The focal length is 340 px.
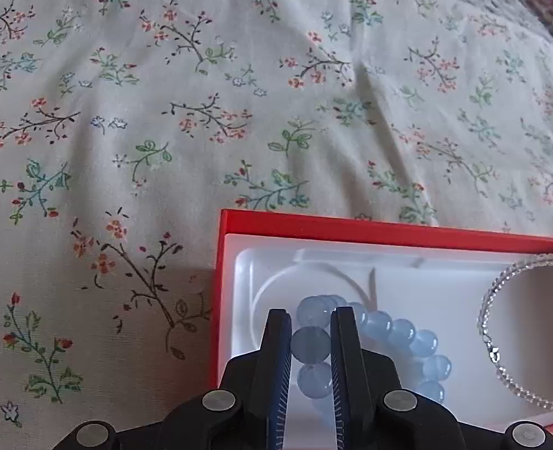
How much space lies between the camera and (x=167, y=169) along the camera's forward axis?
21.8 cm

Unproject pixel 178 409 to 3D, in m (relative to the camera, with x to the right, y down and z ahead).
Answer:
(-0.021, 0.038, 0.078)

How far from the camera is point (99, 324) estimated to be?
16.7 cm

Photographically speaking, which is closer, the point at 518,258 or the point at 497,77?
the point at 518,258

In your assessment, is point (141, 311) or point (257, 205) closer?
point (141, 311)

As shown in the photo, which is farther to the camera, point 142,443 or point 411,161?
point 411,161

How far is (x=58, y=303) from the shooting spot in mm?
166

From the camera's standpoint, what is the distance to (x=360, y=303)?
0.162 meters

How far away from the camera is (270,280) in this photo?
16.3 centimetres

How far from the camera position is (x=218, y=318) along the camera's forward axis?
5.26 inches

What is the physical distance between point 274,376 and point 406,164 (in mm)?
194

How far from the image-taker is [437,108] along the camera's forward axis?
0.313 metres

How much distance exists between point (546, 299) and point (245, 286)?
0.149 metres

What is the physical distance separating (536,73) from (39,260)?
46.4 centimetres

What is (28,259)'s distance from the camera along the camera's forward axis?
172 mm

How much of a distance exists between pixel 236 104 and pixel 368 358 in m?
0.215

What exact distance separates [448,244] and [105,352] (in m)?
0.158

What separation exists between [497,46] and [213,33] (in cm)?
28.0

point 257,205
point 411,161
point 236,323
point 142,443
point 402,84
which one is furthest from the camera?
point 402,84

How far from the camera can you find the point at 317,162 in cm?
24.0

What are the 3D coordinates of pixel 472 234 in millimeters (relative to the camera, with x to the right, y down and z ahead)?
(85, 5, 164)

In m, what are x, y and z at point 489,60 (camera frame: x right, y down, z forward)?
(0.206, -0.161, 0.339)

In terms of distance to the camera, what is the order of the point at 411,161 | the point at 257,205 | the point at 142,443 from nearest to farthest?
the point at 142,443 → the point at 257,205 → the point at 411,161
